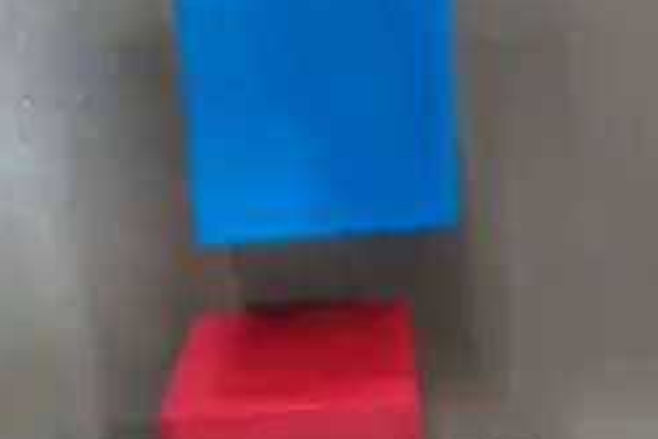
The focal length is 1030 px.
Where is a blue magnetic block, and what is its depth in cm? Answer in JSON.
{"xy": [315, 72], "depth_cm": 12.7}
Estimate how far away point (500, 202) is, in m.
0.171
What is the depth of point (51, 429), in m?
0.168
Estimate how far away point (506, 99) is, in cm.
16.8
